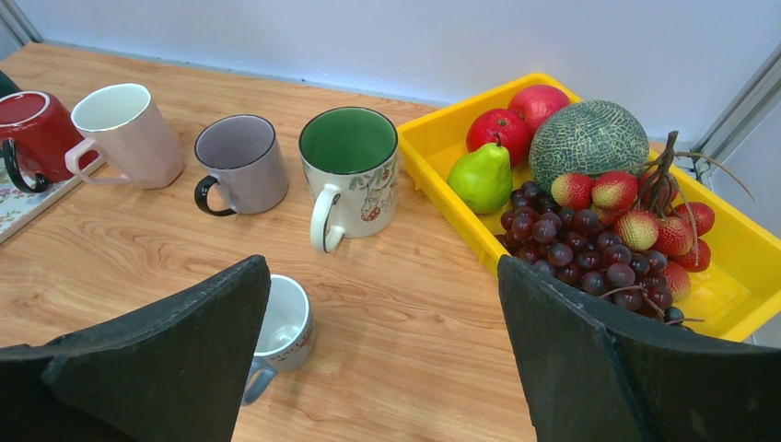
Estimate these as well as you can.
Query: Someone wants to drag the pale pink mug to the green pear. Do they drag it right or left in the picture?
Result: Right.
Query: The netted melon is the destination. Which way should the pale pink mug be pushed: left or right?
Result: Right.
